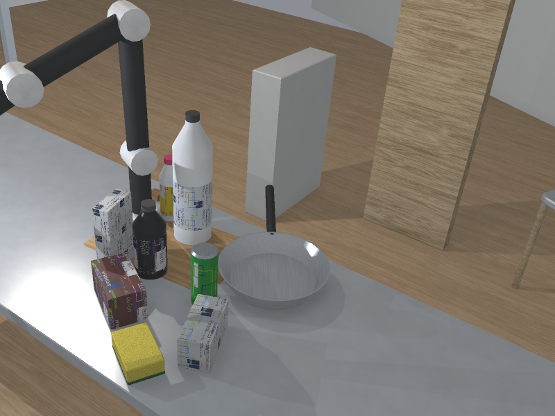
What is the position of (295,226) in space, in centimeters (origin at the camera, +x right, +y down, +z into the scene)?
(8.8, 8.8, 288.0)

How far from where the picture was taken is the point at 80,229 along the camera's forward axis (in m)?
1.422

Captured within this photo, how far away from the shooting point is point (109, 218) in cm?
120.4

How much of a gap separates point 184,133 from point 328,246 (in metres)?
1.578

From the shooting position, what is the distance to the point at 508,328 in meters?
2.380

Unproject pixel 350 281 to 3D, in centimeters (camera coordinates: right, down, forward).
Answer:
(16.1, 16.1, 133.1)

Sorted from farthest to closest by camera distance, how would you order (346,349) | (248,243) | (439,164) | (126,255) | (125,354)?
(439,164) → (248,243) → (126,255) → (346,349) → (125,354)

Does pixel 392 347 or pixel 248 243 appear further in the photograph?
pixel 248 243

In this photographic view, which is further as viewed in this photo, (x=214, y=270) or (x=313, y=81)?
(x=313, y=81)

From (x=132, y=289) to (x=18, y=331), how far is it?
4.132ft

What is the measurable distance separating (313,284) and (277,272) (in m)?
0.086

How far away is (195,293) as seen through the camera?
1.198 meters

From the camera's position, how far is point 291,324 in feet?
3.937

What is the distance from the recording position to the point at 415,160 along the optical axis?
268.2cm

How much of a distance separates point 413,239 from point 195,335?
196.7 centimetres

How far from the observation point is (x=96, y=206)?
1.206m

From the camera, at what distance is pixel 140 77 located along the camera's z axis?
1254 millimetres
